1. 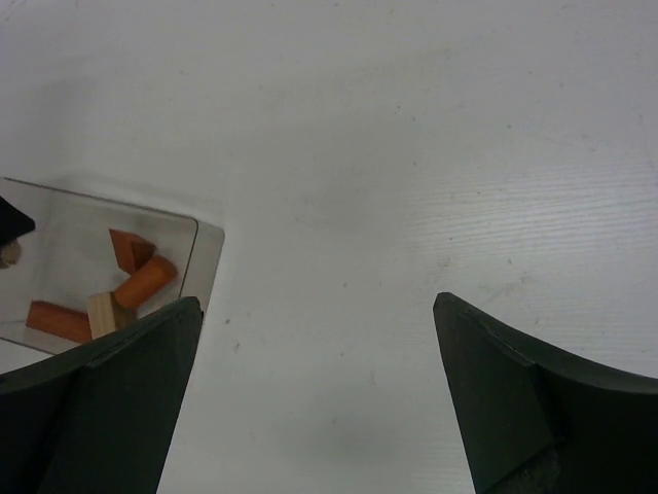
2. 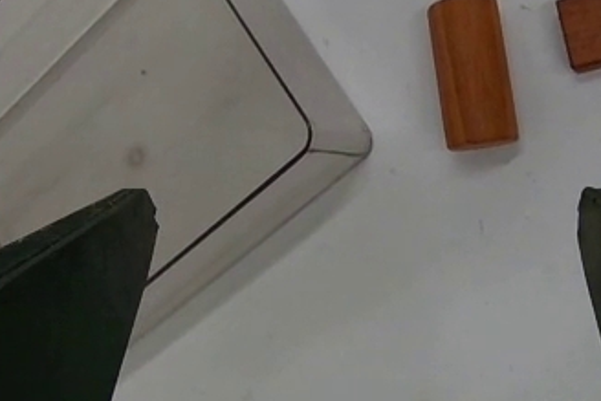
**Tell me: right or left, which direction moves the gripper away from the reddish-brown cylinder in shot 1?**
right

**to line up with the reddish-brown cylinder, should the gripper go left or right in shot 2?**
right

